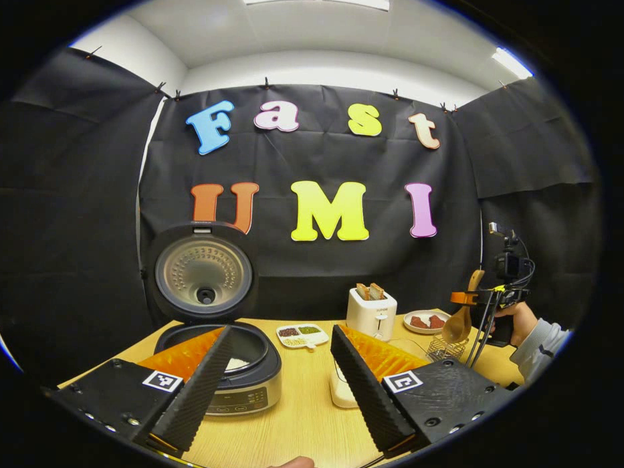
Distance of the spot at pixel <188, 122> from the lens?
Options: 812 mm | 1199 mm | 1770 mm | 2613 mm
Answer: 812 mm
Next: depth of the spot at pixel <303, 116> minus depth of the spot at pixel <365, 321>.
Options: 96 mm | 355 mm | 50 mm | 185 mm
Answer: 355 mm
Under 1000 mm from the camera, the spot at pixel <334, 368>?
Options: Yes | No
Answer: Yes
Guess how far the spot at pixel <111, 179> is from the lens.
Options: 955 mm | 557 mm
Answer: 557 mm
How far away from the viewer does the spot at pixel <467, 179> sit?
Options: 833 mm | 480 mm | 1445 mm
Answer: 833 mm
Along the viewing direction, how far away is the spot at pixel <332, 183>?
Options: 870 mm | 1717 mm
Answer: 870 mm
What's the distance between the spot at pixel <467, 179> and the spot at pixel <332, 183>?
Options: 7372 mm | 1540 mm | 704 mm | 3370 mm
Answer: 704 mm
what is distance between the spot at pixel <303, 116> and the spot at pixel <365, 321>
Options: 1782 mm | 3213 mm | 988 mm | 5793 mm
Answer: 988 mm
